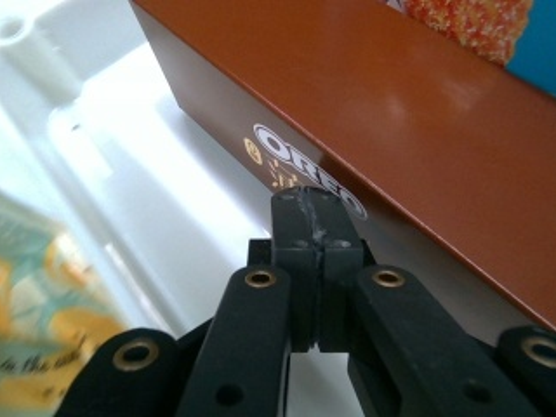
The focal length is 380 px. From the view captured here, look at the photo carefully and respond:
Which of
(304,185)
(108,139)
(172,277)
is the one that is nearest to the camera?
(304,185)

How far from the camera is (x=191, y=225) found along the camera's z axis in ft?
0.480

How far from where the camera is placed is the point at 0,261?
0.384 ft

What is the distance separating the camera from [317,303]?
7.7cm

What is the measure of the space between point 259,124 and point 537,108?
7.0 cm

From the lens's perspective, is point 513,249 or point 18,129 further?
point 18,129

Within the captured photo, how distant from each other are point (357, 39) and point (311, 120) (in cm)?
3.2

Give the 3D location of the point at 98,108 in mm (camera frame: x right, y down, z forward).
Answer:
(-85, -47, 178)

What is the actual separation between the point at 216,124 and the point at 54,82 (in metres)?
0.086

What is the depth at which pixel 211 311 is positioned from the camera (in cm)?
13.1

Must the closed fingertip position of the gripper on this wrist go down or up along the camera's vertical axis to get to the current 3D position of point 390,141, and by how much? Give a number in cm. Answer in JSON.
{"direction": "up", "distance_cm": 2.3}

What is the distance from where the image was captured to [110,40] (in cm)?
17.9

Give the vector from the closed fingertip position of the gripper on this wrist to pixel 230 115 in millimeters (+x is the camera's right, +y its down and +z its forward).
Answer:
(-25, -36, 7)

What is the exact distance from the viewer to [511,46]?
9.7cm

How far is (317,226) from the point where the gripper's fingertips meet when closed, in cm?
3.3

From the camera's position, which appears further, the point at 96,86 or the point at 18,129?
the point at 96,86

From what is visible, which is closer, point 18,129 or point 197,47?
point 197,47

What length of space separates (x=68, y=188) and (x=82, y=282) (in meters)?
0.066

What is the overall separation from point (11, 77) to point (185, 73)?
0.273 ft

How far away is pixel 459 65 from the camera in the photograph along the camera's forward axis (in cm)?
10.1

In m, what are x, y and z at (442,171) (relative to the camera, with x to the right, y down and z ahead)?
(0.038, -0.009, 0.088)

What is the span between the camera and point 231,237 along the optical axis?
142mm

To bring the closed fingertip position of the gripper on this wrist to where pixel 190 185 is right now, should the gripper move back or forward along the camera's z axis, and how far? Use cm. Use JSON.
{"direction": "forward", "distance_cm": 4.2}

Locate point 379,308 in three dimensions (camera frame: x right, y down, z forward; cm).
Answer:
(1.7, 1.6, 6.1)

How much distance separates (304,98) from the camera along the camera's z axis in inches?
3.87

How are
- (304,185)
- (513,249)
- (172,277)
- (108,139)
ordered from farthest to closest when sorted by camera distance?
(108,139)
(172,277)
(304,185)
(513,249)
